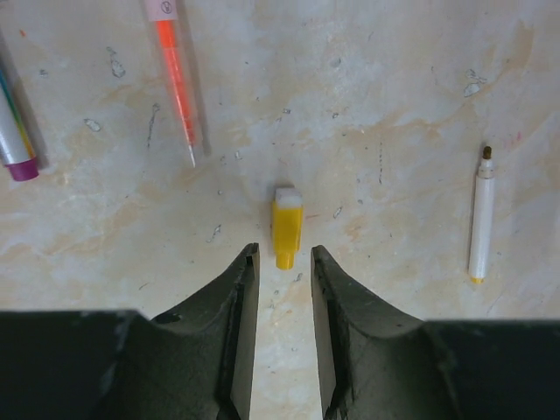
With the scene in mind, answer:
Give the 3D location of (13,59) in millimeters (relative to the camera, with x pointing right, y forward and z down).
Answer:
(-95, 119, -53)

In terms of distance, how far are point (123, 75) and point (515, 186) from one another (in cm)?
20.5

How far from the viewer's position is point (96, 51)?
0.123 meters

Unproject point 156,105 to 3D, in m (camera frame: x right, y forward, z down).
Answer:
(-0.051, 0.135, -0.042)

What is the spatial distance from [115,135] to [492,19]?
0.167m

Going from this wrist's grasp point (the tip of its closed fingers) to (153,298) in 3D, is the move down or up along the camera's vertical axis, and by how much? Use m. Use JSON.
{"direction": "down", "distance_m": 0.026}

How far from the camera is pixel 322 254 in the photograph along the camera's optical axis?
129 millimetres

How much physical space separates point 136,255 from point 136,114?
0.067m

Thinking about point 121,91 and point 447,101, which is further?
point 447,101

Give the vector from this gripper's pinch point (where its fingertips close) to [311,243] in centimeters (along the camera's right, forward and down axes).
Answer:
(1.3, 3.1, -0.2)

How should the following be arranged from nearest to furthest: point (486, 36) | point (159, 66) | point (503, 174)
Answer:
point (159, 66) < point (486, 36) < point (503, 174)

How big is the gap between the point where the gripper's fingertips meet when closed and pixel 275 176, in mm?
37

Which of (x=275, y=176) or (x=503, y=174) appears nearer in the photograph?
(x=275, y=176)

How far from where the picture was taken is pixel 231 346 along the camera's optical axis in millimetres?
73

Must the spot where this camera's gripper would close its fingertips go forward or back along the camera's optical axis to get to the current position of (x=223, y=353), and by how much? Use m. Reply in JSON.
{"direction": "back", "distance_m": 0.084}

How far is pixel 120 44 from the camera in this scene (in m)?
0.123

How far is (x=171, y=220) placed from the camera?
0.158m

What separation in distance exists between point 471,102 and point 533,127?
43 mm

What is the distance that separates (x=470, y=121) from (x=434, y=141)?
0.066ft

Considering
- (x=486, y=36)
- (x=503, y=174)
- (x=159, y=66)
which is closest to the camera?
(x=159, y=66)

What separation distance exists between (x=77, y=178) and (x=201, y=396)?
0.385 ft

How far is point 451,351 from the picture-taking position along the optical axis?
0.032 metres

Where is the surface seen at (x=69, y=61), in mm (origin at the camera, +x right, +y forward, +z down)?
(-78, 122, -54)

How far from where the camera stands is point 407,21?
0.140 meters

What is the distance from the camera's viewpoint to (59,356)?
0.106 ft

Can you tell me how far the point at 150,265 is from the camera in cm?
16.6

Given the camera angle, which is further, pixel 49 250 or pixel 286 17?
pixel 49 250
